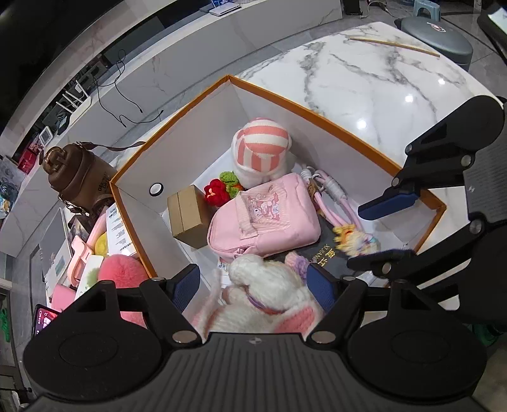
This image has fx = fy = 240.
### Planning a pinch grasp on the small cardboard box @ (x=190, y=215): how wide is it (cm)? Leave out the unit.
5.5

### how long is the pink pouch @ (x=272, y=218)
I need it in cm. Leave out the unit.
11.8

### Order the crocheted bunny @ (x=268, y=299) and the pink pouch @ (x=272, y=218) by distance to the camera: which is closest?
crocheted bunny

